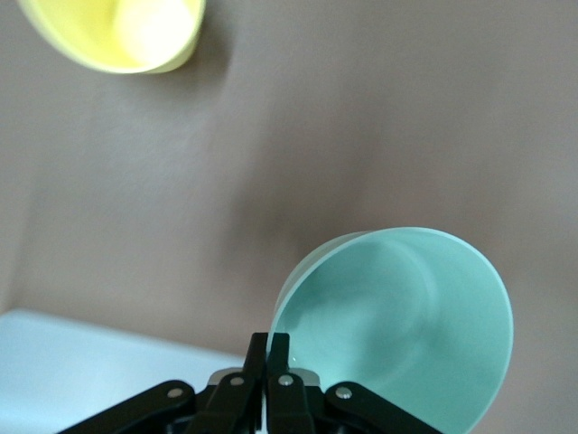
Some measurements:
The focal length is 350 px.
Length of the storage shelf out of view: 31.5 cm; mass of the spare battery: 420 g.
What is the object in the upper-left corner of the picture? A yellow cup.
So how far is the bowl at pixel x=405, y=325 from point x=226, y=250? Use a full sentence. The distance separating the bowl at pixel x=405, y=325 and point x=226, y=250 is roughly 135 millimetres.
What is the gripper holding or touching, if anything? The rim of a light teal cup.
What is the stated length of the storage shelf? The stated length of the storage shelf is 31.5 cm.
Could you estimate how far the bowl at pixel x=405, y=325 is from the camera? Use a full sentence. From the lens, the bowl at pixel x=405, y=325 is about 207 millimetres away.
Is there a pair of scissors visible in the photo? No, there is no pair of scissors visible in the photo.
